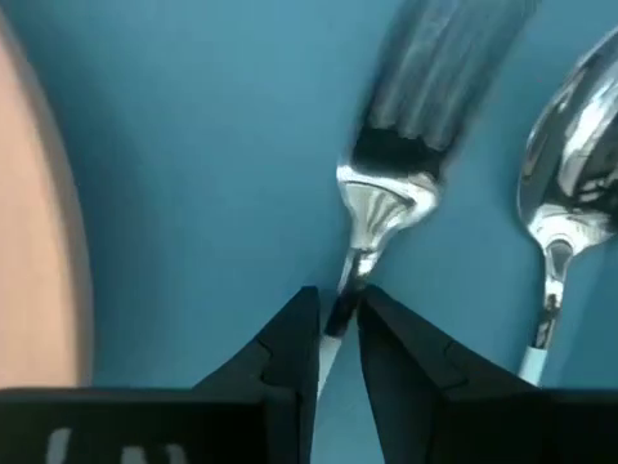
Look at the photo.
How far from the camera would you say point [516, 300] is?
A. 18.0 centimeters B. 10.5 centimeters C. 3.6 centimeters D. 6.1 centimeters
B.
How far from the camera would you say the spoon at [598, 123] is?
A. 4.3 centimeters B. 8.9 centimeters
B.
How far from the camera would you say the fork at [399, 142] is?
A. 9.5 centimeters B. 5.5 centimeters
A.
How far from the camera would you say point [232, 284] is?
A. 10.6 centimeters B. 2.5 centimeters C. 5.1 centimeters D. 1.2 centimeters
A.
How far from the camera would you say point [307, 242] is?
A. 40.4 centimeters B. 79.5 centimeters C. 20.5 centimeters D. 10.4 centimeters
D.
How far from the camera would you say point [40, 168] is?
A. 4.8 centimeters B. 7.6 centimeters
B.
